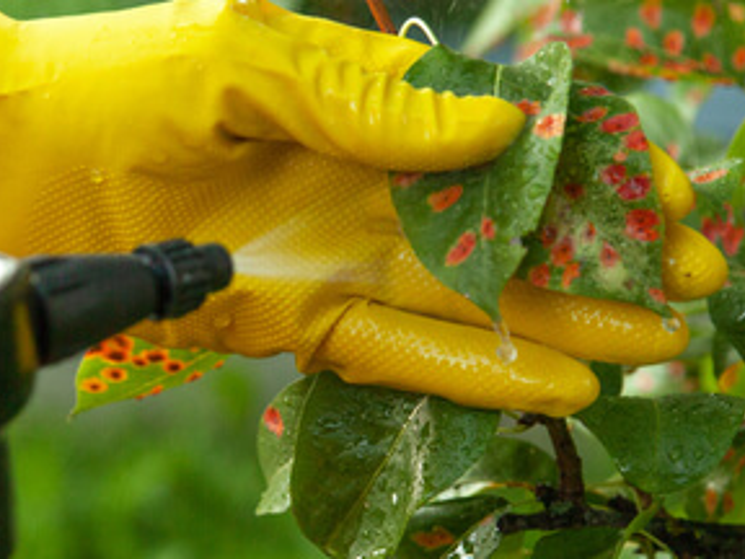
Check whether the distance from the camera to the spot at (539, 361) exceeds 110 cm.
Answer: No.
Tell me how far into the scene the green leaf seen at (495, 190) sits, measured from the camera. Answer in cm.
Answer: 57.1 cm.
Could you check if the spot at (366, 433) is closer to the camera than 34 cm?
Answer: No.
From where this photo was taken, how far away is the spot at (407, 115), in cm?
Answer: 57.9 cm.
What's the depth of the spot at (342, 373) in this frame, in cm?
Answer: 63.3 cm.
